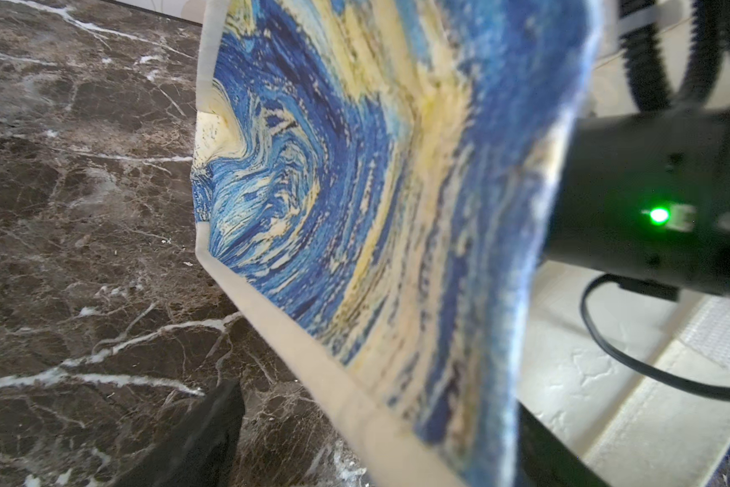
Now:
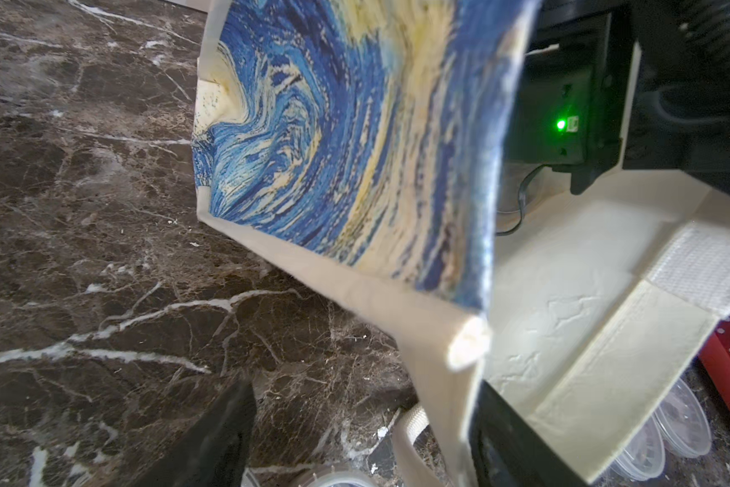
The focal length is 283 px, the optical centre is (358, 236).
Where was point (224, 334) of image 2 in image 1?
[217, 355]
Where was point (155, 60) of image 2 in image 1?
[149, 75]
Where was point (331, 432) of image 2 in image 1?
[324, 452]
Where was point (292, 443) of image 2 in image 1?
[285, 465]
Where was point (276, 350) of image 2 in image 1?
[269, 370]
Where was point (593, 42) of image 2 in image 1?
moved
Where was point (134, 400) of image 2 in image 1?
[126, 425]
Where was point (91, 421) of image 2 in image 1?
[84, 447]
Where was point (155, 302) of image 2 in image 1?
[148, 324]
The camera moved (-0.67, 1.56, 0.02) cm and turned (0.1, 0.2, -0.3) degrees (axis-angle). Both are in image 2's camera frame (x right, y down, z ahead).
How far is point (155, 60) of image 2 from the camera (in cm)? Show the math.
In image 1: (149, 75)
Lens distortion: small, but non-square pixels can throw off triangulation
Depth ≈ 31.3 cm
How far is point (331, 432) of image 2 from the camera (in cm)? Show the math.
In image 1: (324, 452)
Lens distortion: small, but non-square pixels can throw off triangulation
Depth ≈ 21.6 cm
